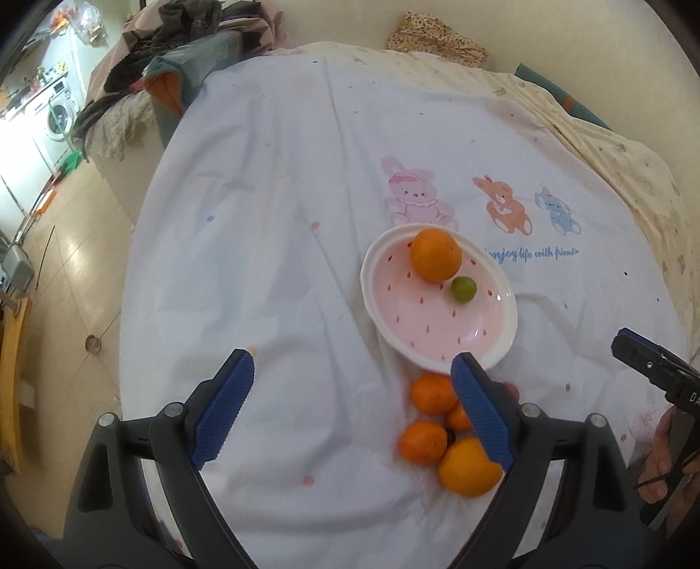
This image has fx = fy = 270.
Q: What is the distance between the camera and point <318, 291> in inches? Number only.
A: 10.8
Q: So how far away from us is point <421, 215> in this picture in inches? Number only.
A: 14.5
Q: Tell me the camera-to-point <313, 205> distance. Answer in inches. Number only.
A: 13.2
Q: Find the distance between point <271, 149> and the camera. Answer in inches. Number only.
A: 14.6
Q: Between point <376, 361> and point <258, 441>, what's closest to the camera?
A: point <258, 441>
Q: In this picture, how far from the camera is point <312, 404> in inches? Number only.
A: 8.4
